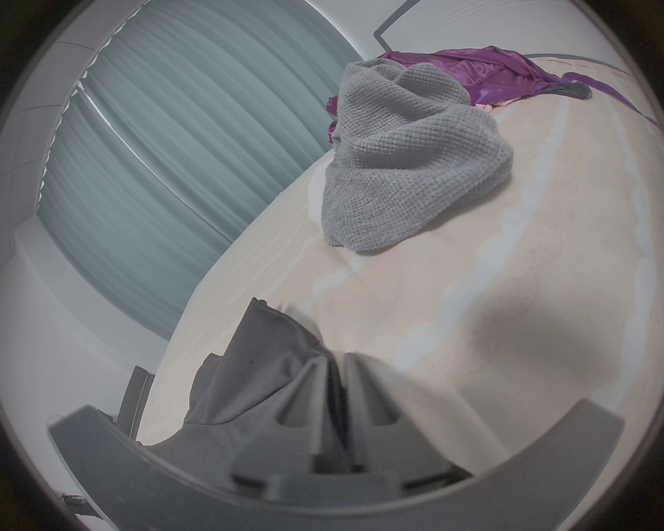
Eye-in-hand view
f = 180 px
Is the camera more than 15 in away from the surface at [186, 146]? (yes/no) Yes.
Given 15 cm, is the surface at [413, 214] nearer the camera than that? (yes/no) Yes.
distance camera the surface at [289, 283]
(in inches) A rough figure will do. ~7 in.
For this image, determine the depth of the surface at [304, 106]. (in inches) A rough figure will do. ~39 in.
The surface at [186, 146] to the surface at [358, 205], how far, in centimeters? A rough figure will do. ~150 cm.
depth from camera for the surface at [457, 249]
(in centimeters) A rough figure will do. ~8 cm.
